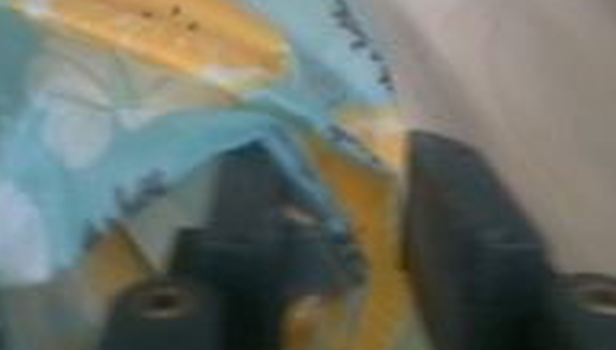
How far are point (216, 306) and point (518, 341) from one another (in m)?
0.033

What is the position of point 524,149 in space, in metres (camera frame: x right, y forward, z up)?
(0.062, 0.202, 0.008)

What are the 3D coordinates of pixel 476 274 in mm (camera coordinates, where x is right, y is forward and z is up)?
(18, 77, -11)

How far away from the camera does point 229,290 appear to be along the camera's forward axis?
0.077 metres

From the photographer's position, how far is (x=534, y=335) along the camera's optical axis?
7.5 cm

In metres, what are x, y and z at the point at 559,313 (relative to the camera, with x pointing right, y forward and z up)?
(0.025, 0.070, -0.013)

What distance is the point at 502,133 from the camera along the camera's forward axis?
204 mm

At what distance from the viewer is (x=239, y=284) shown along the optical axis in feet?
0.253

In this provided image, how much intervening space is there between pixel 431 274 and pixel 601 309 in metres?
0.024

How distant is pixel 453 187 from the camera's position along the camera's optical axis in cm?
8.9

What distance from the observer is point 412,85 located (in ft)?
0.687

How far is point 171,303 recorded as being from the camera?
2.83 inches

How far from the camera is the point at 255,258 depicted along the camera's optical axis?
0.255 feet

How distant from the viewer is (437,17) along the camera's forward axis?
21.5 cm
